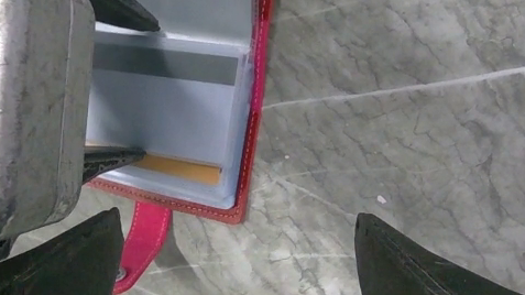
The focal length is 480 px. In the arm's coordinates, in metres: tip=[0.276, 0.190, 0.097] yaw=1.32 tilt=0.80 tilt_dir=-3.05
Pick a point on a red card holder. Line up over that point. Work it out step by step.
Red card holder: pixel (146, 236)
Going straight down, the gripper lands at: (300, 180)
Gap right in the image ≈ -0.081 m
Gap up in the image ≈ -0.033 m
Image right, in the arm's axes = (cos(yaw), sin(yaw)) = (cos(1.32), sin(1.32)) = (0.248, 0.969)
Image up, in the arm's axes = (-sin(yaw), cos(yaw)) = (-0.969, 0.248)
Move = gap right × image right + gap up × image up = -0.081 × (0.248, 0.969) + (-0.033) × (-0.969, 0.248) = (0.012, -0.087) m
Goal = tip + move = (0.276, 0.190) + (0.012, -0.087) = (0.288, 0.103) m
Distance to move = √(0.012² + (-0.087)²) = 0.088 m
Already lined up (within 0.02 m)? 0.088 ≥ 0.02, so no
